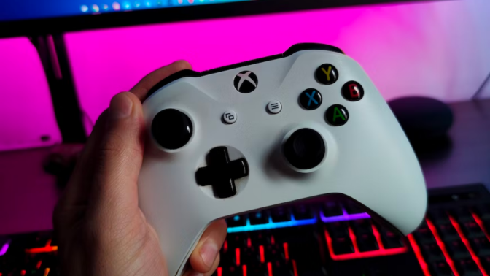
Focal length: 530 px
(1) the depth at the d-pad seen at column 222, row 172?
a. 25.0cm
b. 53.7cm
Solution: a.
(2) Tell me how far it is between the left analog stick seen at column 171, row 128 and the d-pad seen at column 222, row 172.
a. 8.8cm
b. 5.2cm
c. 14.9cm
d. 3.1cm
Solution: d.
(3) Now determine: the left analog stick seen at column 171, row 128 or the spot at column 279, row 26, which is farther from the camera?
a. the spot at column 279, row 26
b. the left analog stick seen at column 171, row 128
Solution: a.
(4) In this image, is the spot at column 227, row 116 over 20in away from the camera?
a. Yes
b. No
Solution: b.
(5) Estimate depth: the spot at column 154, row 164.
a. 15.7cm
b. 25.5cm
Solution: b.
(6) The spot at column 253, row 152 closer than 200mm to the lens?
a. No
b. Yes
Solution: a.
